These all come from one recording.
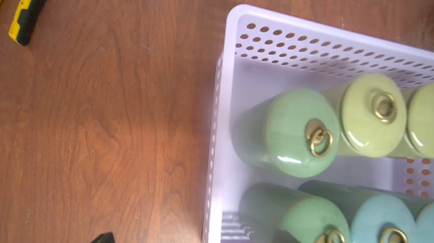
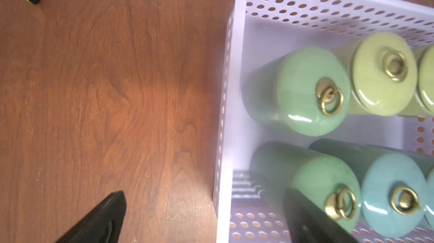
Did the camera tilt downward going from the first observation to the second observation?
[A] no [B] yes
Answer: [B]
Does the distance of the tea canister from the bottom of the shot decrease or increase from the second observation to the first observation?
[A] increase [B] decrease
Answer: [B]
